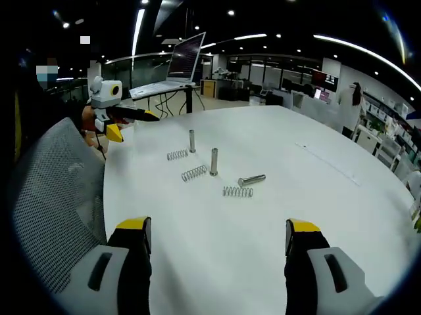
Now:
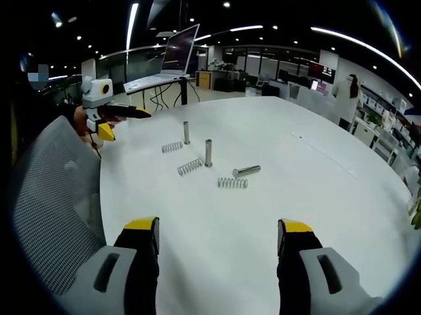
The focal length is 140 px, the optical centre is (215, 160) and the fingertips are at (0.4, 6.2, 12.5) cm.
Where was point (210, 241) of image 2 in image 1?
[215, 248]
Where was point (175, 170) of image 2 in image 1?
[179, 177]
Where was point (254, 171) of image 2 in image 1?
[259, 180]
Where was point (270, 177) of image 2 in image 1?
[275, 186]
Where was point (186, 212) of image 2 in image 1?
[190, 219]
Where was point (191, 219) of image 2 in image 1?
[196, 226]
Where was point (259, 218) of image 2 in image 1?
[264, 226]
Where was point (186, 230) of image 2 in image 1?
[190, 236]
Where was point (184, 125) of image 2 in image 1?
[190, 133]
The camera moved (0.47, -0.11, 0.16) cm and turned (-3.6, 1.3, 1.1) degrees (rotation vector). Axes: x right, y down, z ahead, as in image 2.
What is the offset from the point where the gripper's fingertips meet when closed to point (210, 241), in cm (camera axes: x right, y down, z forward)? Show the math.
Match in image 1: (215, 248)
Lens distortion: too large to triangulate
Depth ≈ 16.6 cm
Right of the camera ≈ -0.7 cm
Down from the camera ≈ 10.9 cm
Offset = (right, down, depth) - fingertips = (-0.7, 10.9, 16.6) - (0.4, 6.2, 12.5) = (-1.1, 4.7, 4.1) cm
Between the fingers? no
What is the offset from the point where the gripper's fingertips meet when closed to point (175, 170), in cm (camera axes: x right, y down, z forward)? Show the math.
Match in image 1: (179, 177)
Lens distortion: small
Corrected for the turn = (179, 177) rotated by (3.6, -1.3, -1.1) degrees = (176, 169)
Disparity in x = 176 - 175 = 1 px, too small to triangulate
Depth ≈ 27.0 cm
Right of the camera ≈ -8.1 cm
Down from the camera ≈ 2.1 cm
Offset = (right, down, depth) - fingertips = (-8.1, 2.1, 27.0) - (0.4, 6.2, 12.5) = (-8.5, -4.1, 14.5) cm
Between the fingers? no
